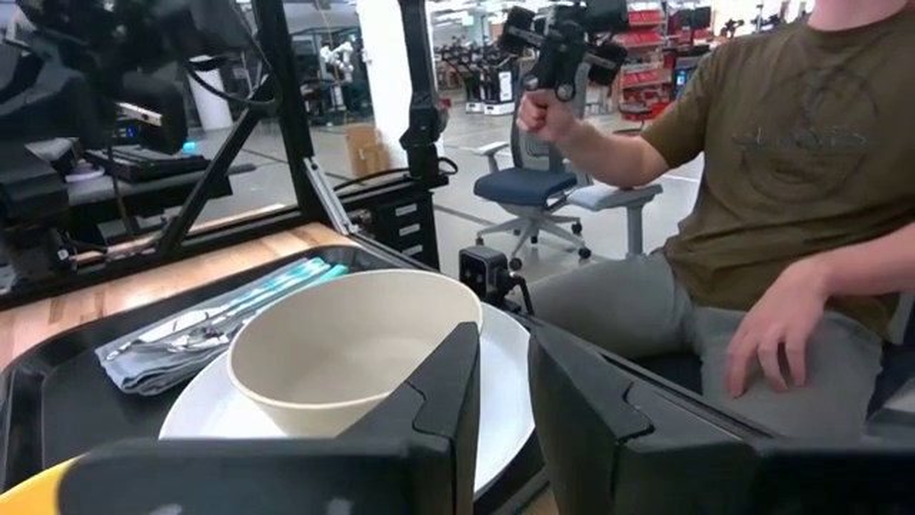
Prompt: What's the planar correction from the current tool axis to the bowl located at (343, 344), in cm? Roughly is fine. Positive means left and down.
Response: [11, 14]

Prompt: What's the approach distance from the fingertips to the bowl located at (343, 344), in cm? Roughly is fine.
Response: 25

